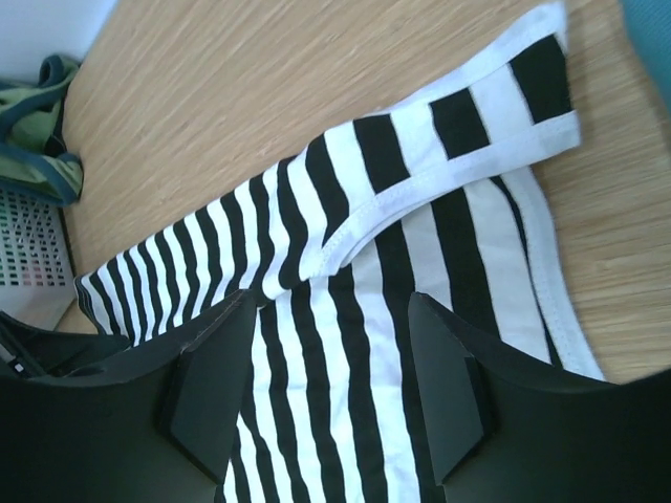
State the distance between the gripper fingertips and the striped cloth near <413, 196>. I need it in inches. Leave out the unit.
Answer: 3.2
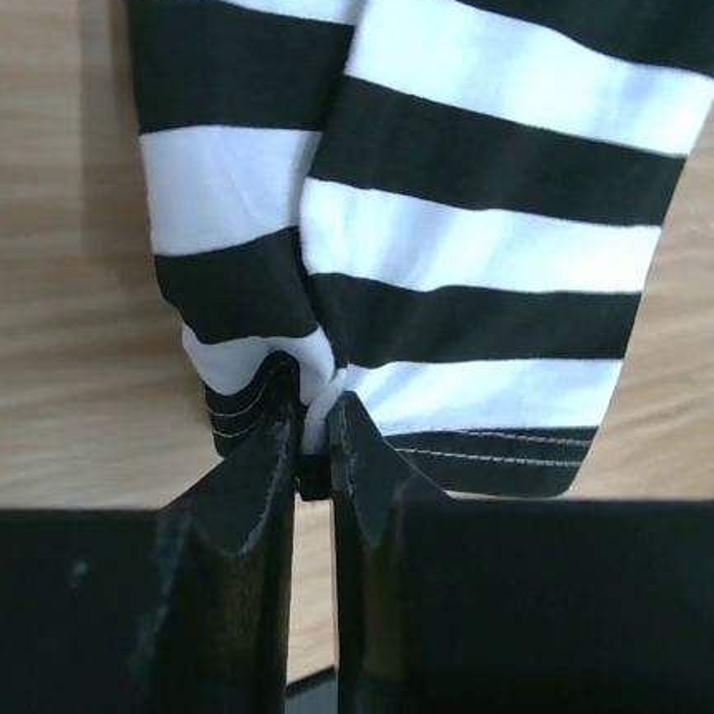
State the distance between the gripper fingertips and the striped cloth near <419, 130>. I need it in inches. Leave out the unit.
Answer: 2.5
